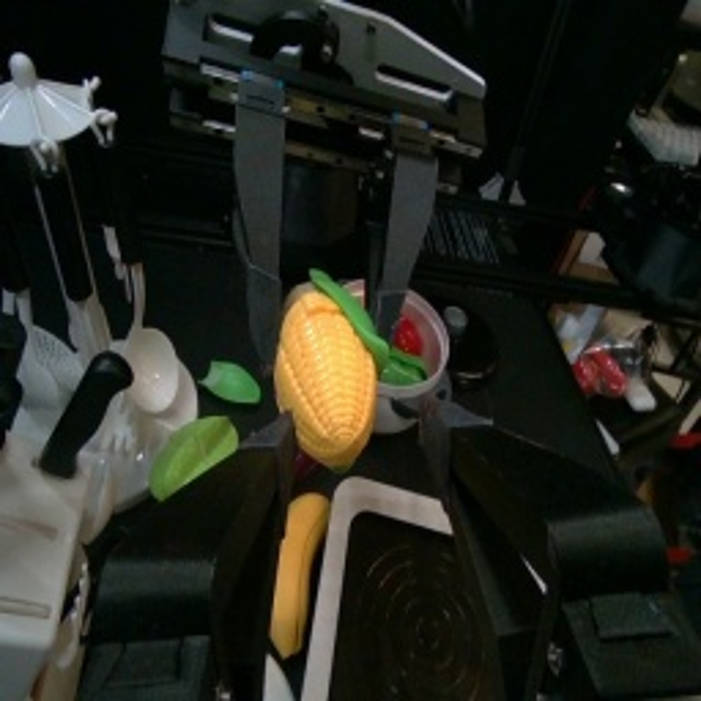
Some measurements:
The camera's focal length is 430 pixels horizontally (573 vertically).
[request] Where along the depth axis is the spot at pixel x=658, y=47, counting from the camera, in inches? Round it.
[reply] 25
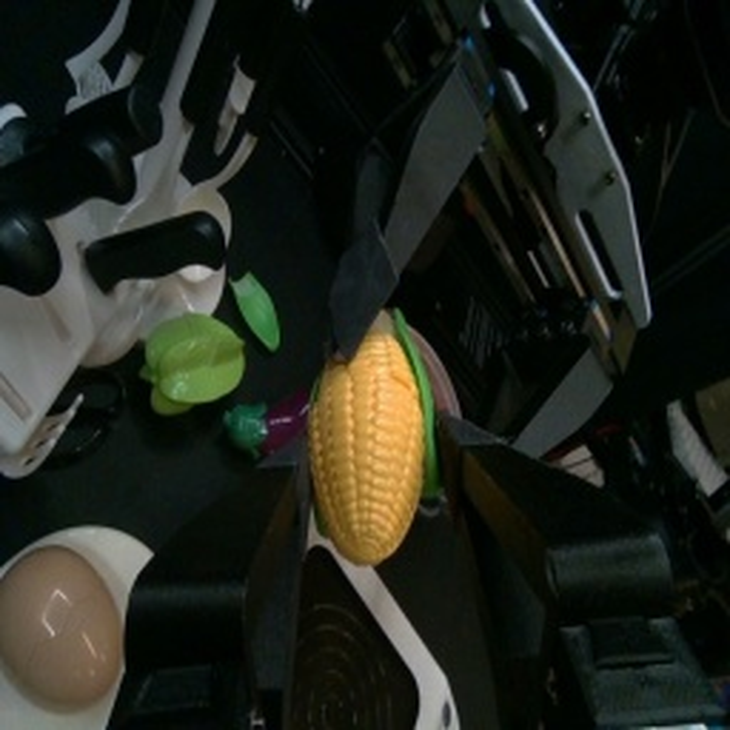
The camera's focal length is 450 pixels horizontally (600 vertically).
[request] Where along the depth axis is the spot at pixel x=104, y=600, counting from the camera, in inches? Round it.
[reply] 8
